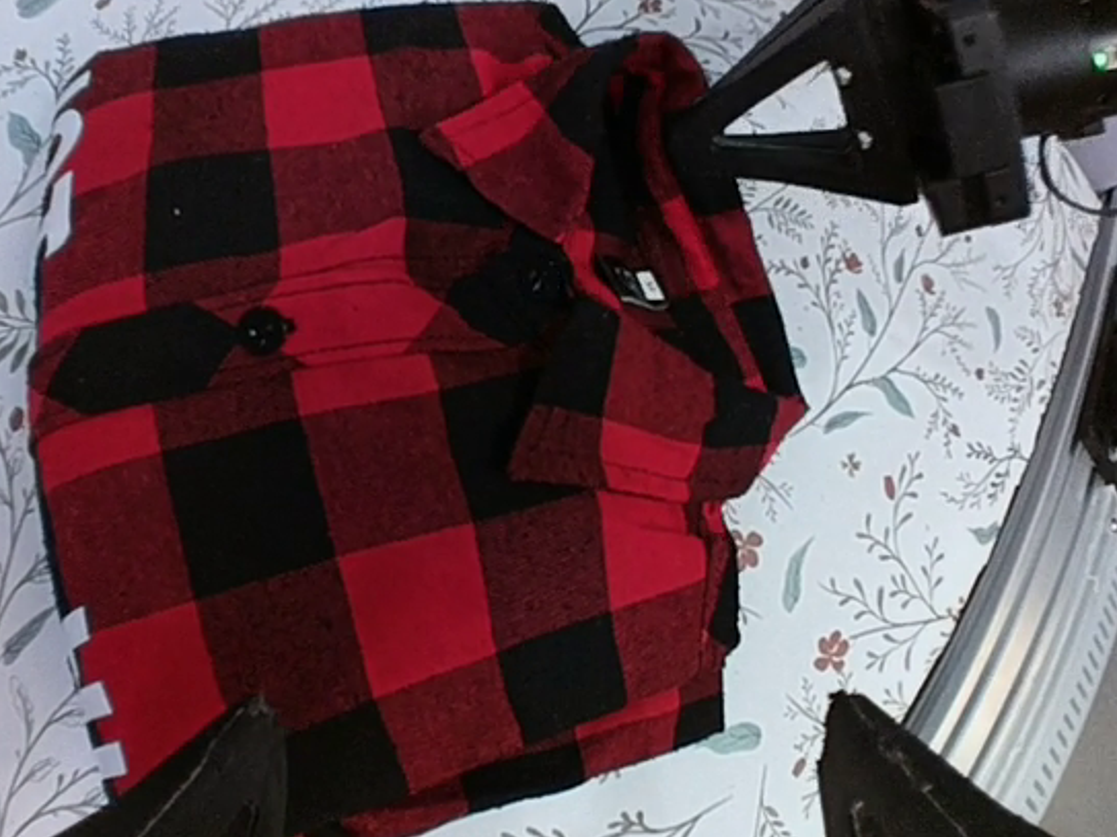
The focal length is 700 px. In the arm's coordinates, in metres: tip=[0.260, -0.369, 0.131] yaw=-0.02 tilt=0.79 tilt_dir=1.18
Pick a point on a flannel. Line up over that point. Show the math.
Flannel: pixel (414, 373)
Where the gripper would land: (440, 665)
Gap right in the picture ≈ -0.011 m
Gap up in the picture ≈ 0.077 m
Picture right, in the arm's axes = (cos(yaw), sin(yaw)) = (cos(-0.02), sin(-0.02)) = (1.000, -0.020)
Picture up, in the arm's axes = (-sin(yaw), cos(yaw)) = (0.020, 1.000)
Move = gap right * picture right + gap up * picture up = -0.011 * (1.000, -0.020) + 0.077 * (0.020, 1.000) = (-0.009, 0.077) m
Target = tip + move = (0.260, -0.369) + (-0.009, 0.077) = (0.251, -0.292) m
Distance to move = sqrt((-0.009)^2 + 0.077^2) = 0.078 m
Lined up to begin with (within 0.02 m)? 0.078 >= 0.02, so no
